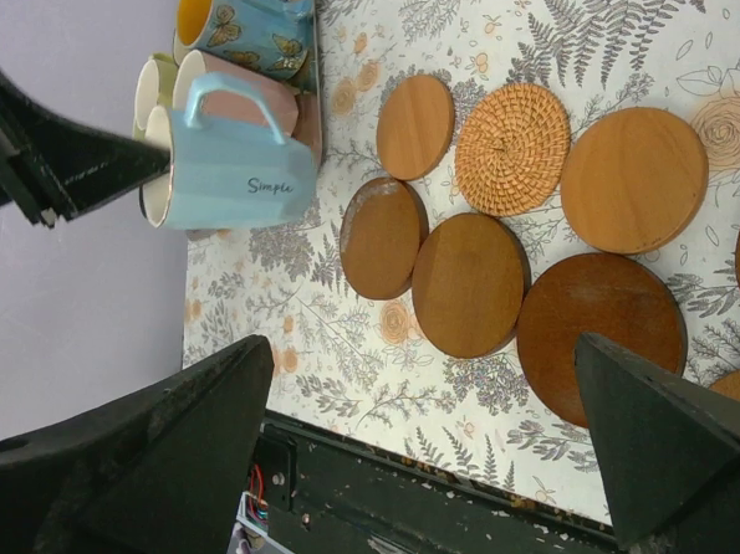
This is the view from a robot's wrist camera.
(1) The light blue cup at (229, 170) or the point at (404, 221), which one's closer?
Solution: the light blue cup at (229, 170)
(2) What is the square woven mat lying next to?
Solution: The woven mat is round, not square, and it lies next to round wooden discs.
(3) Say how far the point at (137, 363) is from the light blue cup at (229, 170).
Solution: ~60.1 cm
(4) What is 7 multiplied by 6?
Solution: 42
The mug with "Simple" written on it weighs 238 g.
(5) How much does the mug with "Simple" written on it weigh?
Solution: 238 g
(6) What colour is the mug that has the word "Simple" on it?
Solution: It is light blue.
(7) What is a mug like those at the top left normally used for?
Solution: It is normally used for drinking hot drinks such as tea or coffee.
